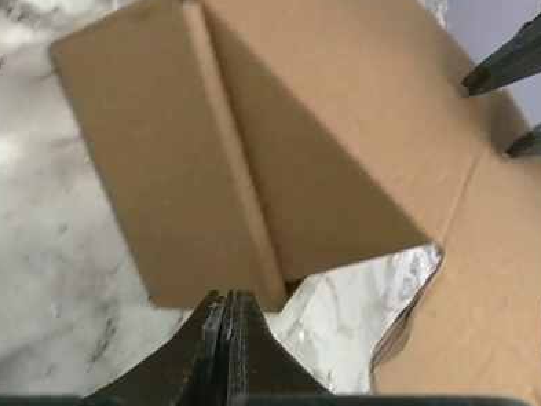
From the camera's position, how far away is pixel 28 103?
151mm

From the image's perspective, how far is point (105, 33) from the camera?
14.4 cm

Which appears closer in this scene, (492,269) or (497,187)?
(492,269)

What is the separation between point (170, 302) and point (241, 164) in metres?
0.06

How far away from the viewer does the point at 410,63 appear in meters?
0.20

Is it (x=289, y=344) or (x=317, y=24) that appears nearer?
(x=317, y=24)

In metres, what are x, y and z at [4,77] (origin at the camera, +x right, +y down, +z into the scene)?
(-0.072, -0.034, 0.146)

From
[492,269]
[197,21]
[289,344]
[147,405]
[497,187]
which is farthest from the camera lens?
[289,344]

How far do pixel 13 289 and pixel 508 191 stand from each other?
0.16 meters

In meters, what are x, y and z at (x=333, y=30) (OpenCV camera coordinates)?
(0.020, -0.054, 0.173)

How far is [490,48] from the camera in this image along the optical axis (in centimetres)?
68.4

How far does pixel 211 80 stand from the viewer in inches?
5.40

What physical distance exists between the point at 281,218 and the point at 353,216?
21mm

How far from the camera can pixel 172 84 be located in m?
0.14

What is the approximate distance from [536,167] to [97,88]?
7.00 inches

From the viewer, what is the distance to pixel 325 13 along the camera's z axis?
178 mm

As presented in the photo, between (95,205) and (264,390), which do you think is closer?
(264,390)

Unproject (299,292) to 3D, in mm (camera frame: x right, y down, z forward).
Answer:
(15, 46, 277)

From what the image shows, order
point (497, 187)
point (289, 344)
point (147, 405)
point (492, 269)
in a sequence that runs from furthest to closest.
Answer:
point (289, 344)
point (497, 187)
point (492, 269)
point (147, 405)

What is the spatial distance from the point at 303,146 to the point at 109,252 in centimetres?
7.4

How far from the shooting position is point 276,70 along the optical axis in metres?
0.14

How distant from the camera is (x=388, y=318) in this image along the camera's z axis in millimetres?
390

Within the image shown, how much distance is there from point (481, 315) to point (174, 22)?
10.9cm
